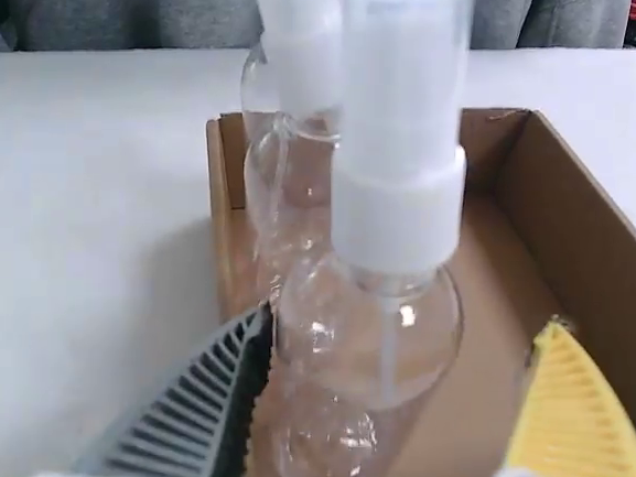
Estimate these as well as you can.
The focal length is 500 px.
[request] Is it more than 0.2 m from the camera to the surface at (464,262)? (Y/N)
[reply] Y
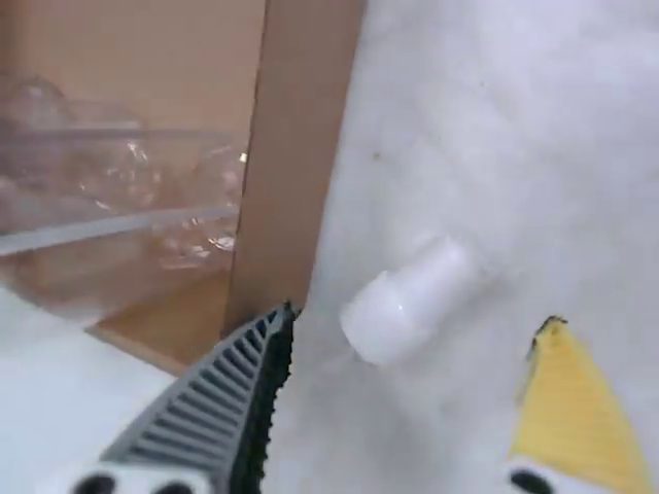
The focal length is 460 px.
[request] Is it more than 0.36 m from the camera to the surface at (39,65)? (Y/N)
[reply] N
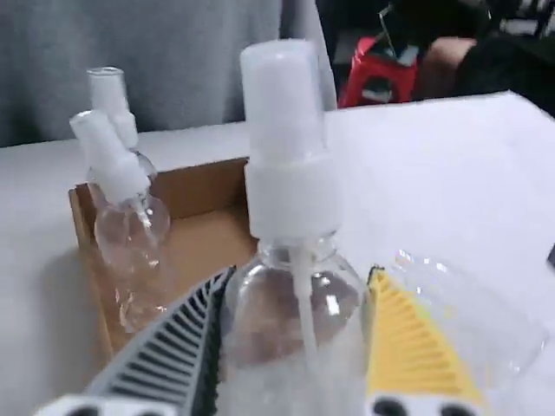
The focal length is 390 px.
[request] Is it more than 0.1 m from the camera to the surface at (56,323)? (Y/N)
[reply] Y
